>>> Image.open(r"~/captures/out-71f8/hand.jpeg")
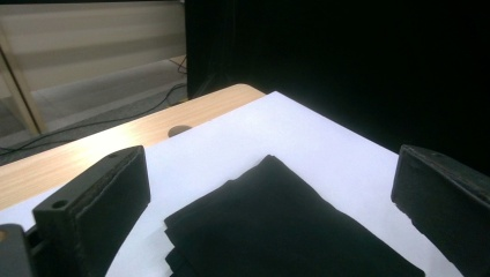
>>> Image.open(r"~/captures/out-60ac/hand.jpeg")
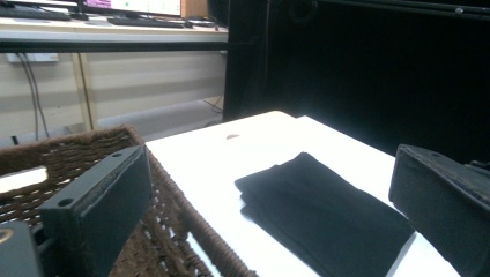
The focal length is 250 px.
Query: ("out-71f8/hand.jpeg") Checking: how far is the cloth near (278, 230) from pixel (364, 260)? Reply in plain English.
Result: Looks like 10.0 cm.
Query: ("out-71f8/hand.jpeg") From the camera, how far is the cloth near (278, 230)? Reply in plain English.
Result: I'd estimate 28.7 cm.
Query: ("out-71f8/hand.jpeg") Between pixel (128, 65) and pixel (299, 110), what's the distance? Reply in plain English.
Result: About 127.7 cm, straight-line.
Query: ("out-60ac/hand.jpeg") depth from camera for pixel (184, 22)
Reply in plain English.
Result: That's 180.8 cm.
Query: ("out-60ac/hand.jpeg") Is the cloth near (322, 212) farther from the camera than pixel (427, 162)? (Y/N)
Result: Y
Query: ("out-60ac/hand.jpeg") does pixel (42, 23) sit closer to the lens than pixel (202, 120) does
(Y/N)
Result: Y
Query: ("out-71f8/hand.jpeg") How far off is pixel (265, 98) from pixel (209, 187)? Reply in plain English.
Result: Close to 27.4 cm.
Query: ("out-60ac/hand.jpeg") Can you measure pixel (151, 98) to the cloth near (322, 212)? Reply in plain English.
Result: I'd say 145.4 cm.
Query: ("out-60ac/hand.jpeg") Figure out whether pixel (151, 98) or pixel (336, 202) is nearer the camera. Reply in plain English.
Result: I'd say pixel (336, 202).
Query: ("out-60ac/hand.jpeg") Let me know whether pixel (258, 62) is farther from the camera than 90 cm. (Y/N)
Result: Y
